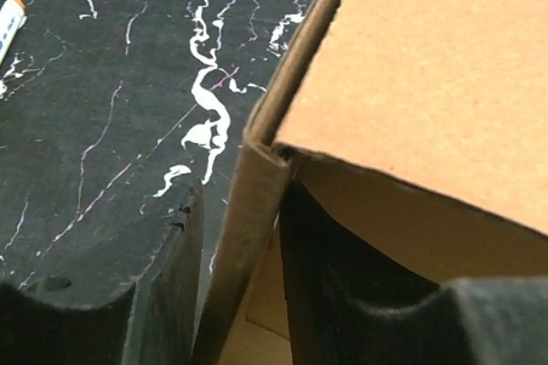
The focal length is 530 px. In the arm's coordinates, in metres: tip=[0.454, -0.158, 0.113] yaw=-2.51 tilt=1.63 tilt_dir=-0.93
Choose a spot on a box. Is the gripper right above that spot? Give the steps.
Box: pixel (519, 125)
Going straight down, the gripper lands at: (203, 325)
Error right in the picture ≈ 0.028 m
Error up in the picture ≈ -0.039 m, after correcting for the viewing angle (in raw pixels, the point is above the landing spot)
Picture right, in the arm's axes = (cos(yaw), sin(yaw)) = (cos(-2.51), sin(-2.51)) = (-0.807, -0.590)
Picture up, in the arm's axes = (-sin(yaw), cos(yaw)) = (0.590, -0.807)
Move = error right · picture right + error up · picture up = 0.028 · (-0.807, -0.590) + (-0.039) · (0.590, -0.807) = (-0.046, 0.015) m
Goal = tip + move = (0.454, -0.158) + (-0.046, 0.015) = (0.408, -0.143) m
Length of the move = √((-0.046)² + 0.015²) = 0.048 m
Lined up (within 0.02 m)? 0.048 ≥ 0.02, so no
